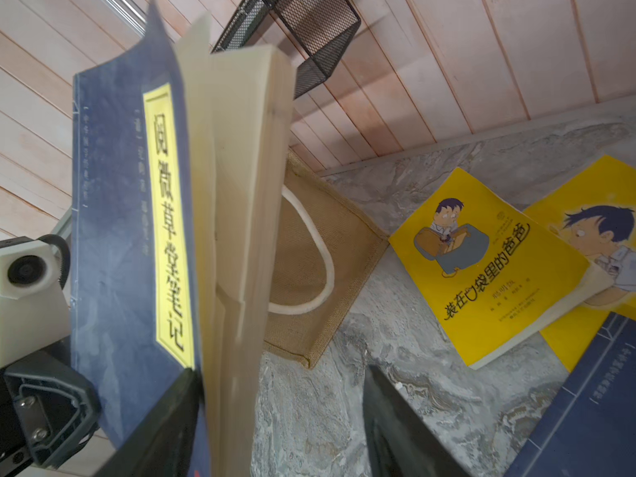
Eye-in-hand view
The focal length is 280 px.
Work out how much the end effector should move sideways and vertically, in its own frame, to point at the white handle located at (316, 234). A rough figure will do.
Right by 4cm and down by 9cm.
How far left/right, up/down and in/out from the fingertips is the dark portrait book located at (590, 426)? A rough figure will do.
Right by 24cm, down by 14cm and forward by 7cm.
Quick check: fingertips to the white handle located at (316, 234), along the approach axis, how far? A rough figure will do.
27cm.
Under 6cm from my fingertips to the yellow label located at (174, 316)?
Yes.
